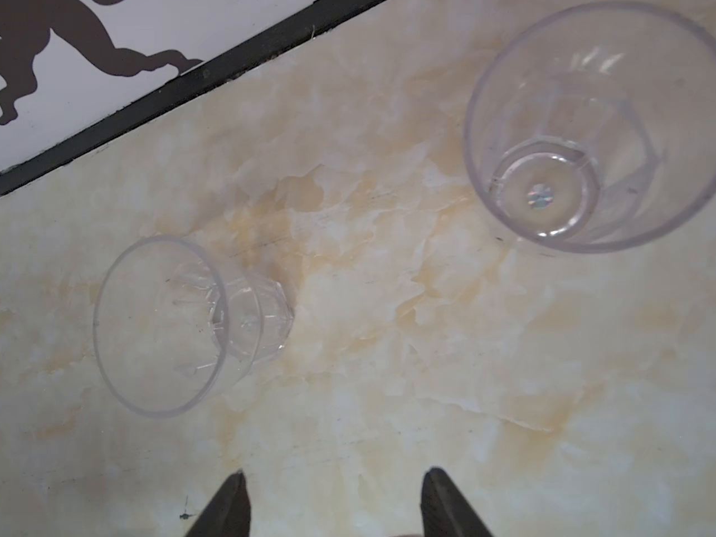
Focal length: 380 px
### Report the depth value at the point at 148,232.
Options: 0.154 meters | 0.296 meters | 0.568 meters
0.296 meters

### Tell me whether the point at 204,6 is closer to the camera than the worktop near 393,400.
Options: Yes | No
No

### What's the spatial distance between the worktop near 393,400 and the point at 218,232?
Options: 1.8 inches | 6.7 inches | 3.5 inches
6.7 inches

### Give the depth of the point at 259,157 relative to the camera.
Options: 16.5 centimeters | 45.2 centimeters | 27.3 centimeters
27.3 centimeters

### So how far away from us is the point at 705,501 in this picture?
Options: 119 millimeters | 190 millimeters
190 millimeters

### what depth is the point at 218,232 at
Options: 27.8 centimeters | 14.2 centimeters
27.8 centimeters

